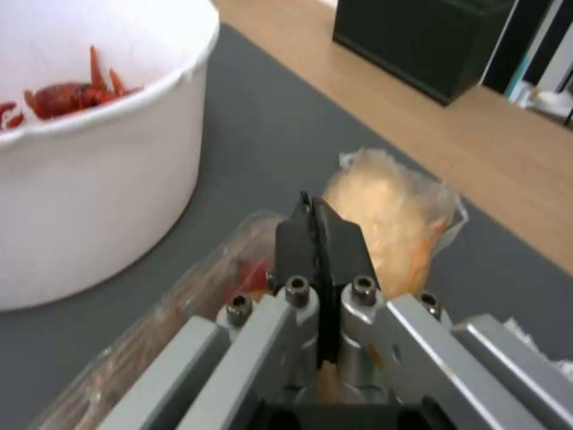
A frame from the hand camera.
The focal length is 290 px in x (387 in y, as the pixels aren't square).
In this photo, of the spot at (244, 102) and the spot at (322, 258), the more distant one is the spot at (244, 102).
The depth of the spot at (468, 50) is 13.2 in.
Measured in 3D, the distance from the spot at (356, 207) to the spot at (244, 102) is 7.9 in.
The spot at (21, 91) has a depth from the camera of 9.6 in.
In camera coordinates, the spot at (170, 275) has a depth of 7.4 in.
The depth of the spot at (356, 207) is 6.4 in.
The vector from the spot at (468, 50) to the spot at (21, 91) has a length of 17.7 in.
